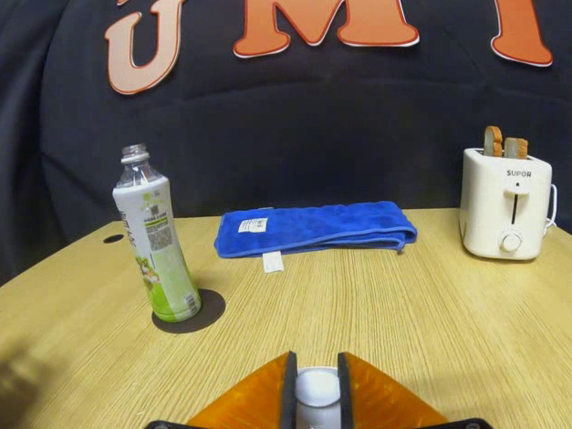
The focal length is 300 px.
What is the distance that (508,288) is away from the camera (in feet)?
0.907

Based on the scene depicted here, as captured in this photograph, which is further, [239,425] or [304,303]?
[304,303]

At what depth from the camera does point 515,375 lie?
14.5cm

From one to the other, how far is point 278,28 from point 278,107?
0.200 m

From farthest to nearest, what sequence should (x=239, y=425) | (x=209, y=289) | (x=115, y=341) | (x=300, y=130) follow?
(x=300, y=130) > (x=209, y=289) > (x=115, y=341) > (x=239, y=425)

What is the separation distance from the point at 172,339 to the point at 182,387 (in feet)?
0.250

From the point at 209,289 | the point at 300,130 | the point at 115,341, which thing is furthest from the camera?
the point at 300,130

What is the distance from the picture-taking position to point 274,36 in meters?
0.490

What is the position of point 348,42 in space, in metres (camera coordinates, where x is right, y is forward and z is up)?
(0.112, 0.472, 0.390)

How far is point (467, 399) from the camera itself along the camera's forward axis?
0.463ft

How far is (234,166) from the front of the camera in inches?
24.98

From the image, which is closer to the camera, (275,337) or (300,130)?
(275,337)

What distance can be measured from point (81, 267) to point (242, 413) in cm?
54.5

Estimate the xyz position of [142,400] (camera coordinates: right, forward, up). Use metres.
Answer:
(-0.127, 0.174, -0.172)

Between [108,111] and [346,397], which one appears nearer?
[346,397]

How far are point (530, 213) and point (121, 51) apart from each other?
3.160 feet

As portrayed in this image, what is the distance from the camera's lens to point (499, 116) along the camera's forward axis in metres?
0.471

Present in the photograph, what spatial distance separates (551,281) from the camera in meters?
0.261

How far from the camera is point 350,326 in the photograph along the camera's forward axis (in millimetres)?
265

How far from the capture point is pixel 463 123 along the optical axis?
50.1 cm

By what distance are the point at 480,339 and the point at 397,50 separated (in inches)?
22.53

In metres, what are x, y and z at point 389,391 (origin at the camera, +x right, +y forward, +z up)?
(0.041, 0.094, -0.083)

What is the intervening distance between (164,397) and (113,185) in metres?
0.722
